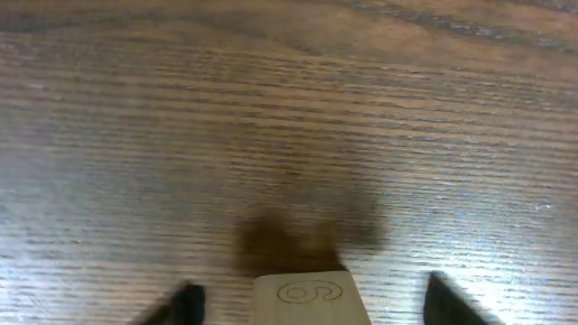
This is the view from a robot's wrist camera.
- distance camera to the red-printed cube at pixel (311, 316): 89 mm
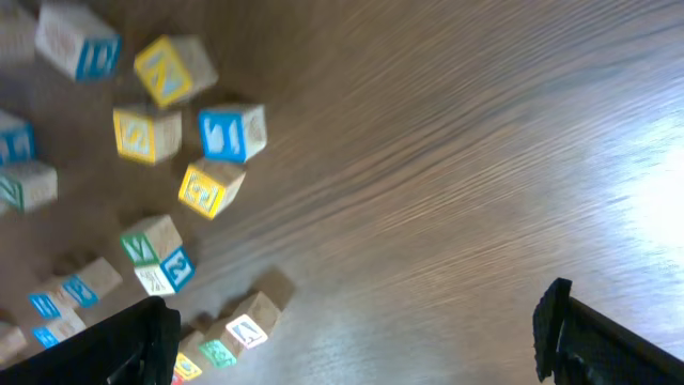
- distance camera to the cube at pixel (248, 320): 288 mm
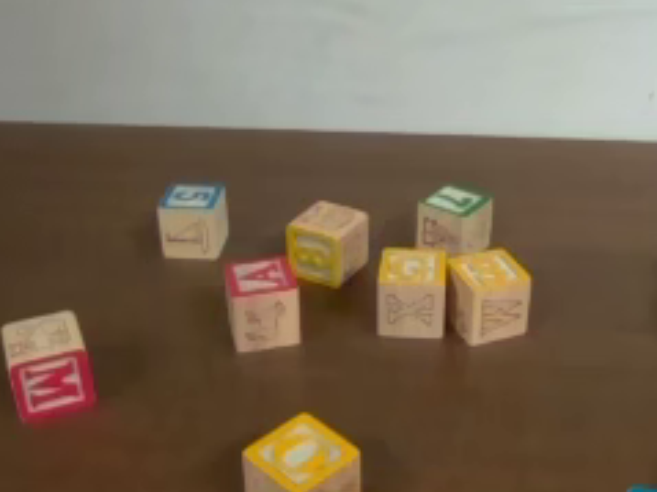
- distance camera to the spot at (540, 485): 332 mm
